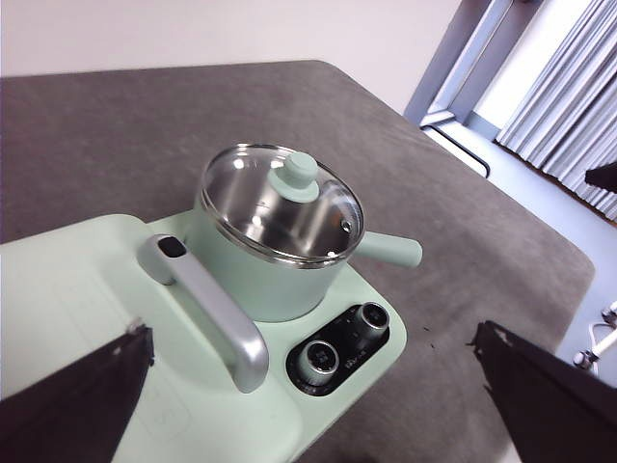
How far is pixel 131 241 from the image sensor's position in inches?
14.74

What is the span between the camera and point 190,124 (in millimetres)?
690

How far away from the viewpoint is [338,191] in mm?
429

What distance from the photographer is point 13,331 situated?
0.29m

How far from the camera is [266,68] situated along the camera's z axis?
956mm

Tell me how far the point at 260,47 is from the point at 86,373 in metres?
0.96

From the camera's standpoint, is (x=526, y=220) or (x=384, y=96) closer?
(x=526, y=220)

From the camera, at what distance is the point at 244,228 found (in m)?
0.35

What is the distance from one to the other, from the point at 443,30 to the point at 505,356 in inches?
64.72

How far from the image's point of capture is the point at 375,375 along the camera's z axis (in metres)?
0.41

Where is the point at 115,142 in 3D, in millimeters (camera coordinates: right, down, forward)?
(-271, -122, 595)

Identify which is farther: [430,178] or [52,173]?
[430,178]

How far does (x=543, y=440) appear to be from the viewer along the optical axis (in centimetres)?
9.2

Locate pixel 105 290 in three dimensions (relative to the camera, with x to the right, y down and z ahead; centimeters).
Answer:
(-15.9, 4.4, 33.3)

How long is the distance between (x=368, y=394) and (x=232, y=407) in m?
0.20

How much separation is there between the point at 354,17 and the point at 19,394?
1.19 metres

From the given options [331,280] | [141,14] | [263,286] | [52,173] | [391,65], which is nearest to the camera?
[263,286]
